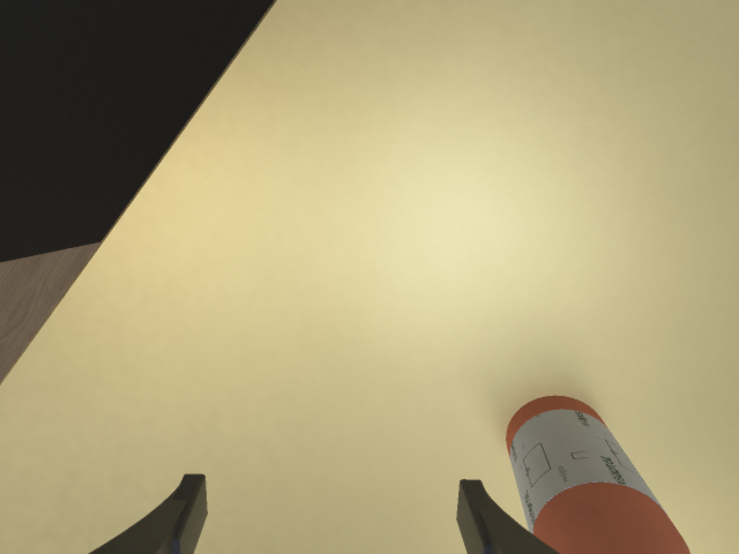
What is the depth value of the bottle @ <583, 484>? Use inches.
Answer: Maybe 7.2 inches.
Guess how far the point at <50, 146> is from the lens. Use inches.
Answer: 23.9 inches or so.
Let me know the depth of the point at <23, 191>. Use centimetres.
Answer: About 62.7 centimetres.
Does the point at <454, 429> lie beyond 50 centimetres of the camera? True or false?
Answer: false
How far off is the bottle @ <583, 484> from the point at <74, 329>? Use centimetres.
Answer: It comes to 26.3 centimetres.
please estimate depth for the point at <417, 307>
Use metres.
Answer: I'd say 0.250 metres.
